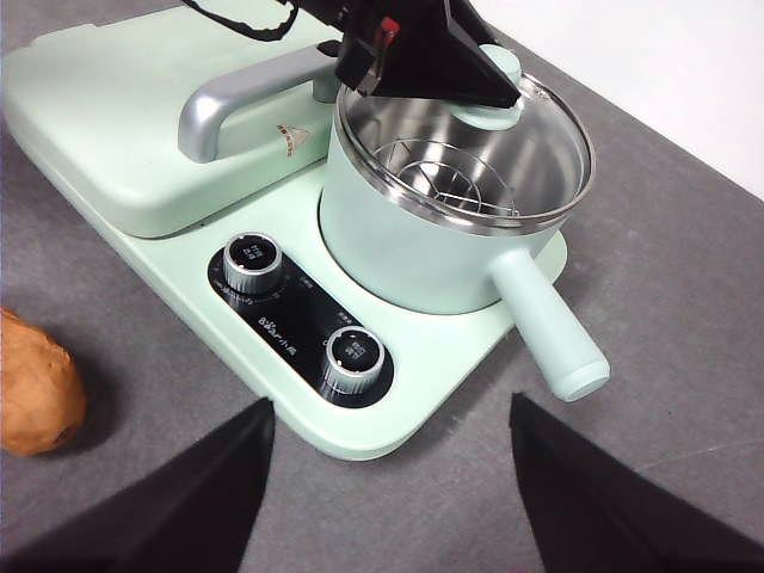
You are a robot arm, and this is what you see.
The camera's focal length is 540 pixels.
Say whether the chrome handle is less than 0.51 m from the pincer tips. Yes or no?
Yes.
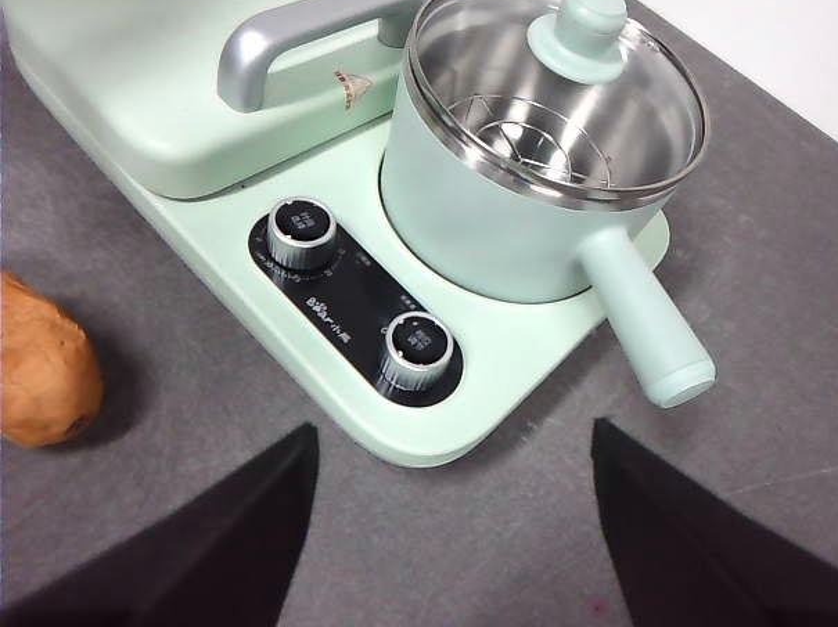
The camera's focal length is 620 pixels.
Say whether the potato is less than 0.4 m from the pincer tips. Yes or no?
Yes.
